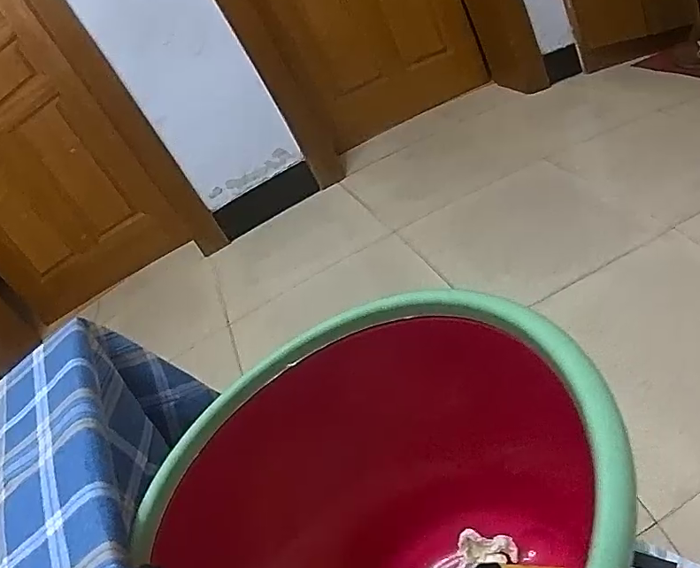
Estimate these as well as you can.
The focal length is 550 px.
camera range to the spot at pixel (164, 369):
50.8cm.
the spot at pixel (26, 242) observed depth:
183.1cm.
the spot at pixel (352, 135) compared to the spot at pixel (276, 447), nearer:
The spot at pixel (276, 447).
range to the spot at pixel (136, 308):
174.4cm.
